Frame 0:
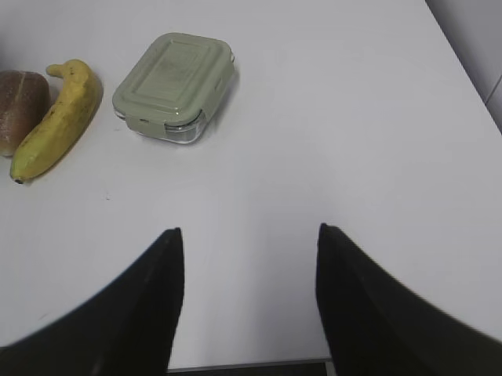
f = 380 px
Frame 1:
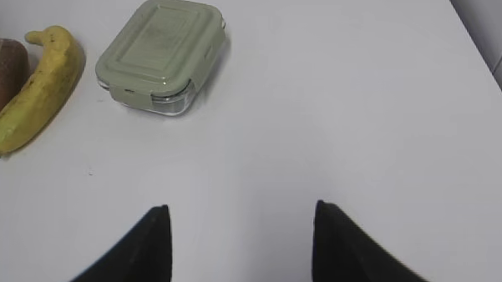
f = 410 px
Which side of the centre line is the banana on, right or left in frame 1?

left

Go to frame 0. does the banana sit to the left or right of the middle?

left

